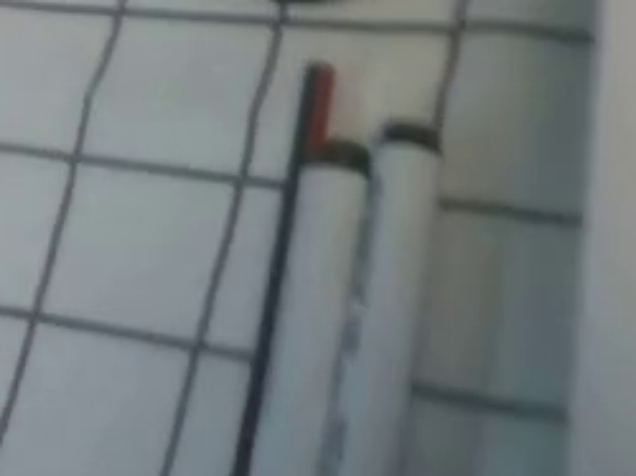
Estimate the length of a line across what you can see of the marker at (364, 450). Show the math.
Physical size ≈ 1.4 cm
Edges: (327, 444), (394, 455)
Size in pixels = √((394 - 327)² + (455 - 444)²) = 68 px
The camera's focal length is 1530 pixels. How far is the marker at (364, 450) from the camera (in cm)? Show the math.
Depth = focal length × physical size / size in pixels = 1530 × 1.4 / 68 = 31.5 cm
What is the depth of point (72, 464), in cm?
34.9
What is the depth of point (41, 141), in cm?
38.7
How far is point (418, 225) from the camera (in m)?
0.32
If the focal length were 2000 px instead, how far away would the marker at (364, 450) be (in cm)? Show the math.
Depth = focal length × physical size / size in pixels = 2000 × 1.4 / 68 = 41.2 cm
